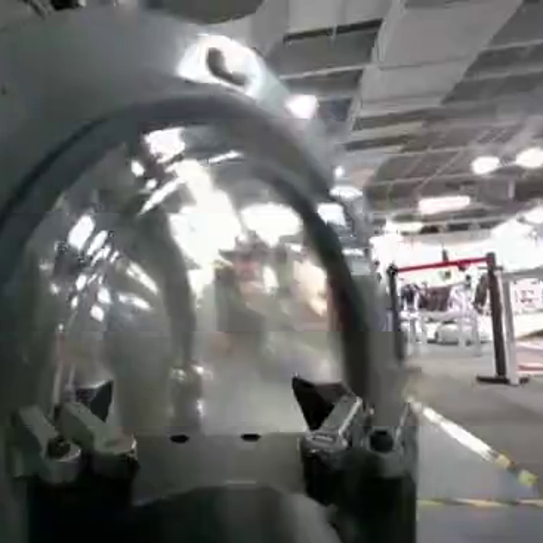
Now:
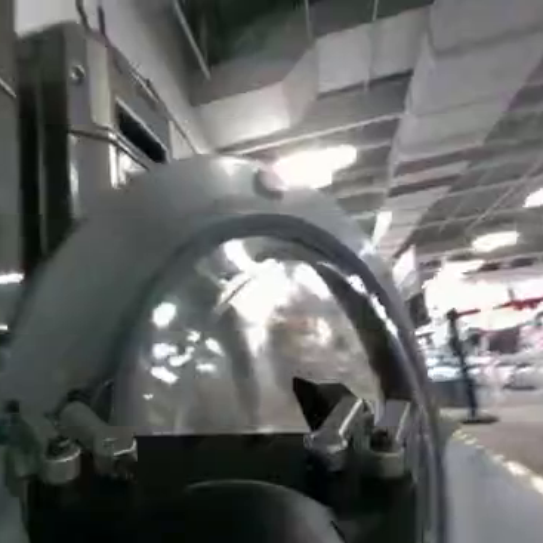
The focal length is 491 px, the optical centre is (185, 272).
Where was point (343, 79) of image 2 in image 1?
[313, 21]
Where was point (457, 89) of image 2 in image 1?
[423, 45]
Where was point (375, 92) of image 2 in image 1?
[342, 39]
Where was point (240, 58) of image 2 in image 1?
out of view
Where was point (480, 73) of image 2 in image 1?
[446, 30]
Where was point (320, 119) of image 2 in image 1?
[285, 62]
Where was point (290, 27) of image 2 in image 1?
out of view
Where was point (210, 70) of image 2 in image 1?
out of view
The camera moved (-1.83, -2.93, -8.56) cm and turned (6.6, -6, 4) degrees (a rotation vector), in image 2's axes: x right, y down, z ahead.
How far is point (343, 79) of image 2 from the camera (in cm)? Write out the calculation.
In image 1: (313, 21)
Lens distortion: small
With the camera's turn undone = (313, 21) rotated by (-6.6, 6, -4) degrees = (346, 73)
Parallax in y = 73 − 79 = -6 px, too small to triangulate
Estimated depth ≈ 527.2 cm
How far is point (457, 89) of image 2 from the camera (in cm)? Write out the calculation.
In image 1: (423, 45)
Lens distortion: small
With the camera's turn undone = (423, 45) rotated by (-6.6, 6, -4) degrees = (462, 82)
Parallax in y = 82 − 89 = -7 px, too small to triangulate
Estimated depth ≈ 484.8 cm
